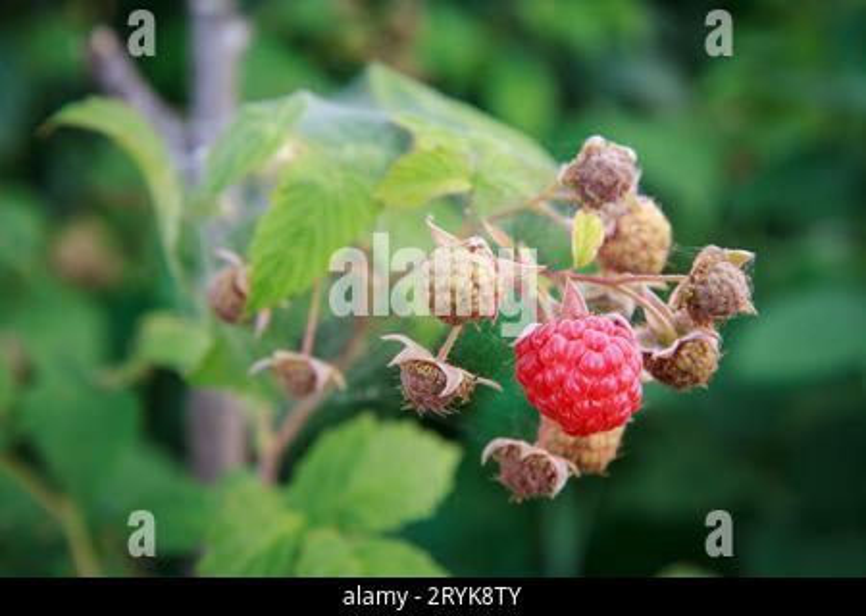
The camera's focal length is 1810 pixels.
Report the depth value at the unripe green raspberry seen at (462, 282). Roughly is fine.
0.25m

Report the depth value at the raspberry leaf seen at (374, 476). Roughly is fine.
0.34m

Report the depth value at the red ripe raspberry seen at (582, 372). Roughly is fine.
0.25m

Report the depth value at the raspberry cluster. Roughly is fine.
0.26m

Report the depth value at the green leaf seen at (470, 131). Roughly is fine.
0.30m

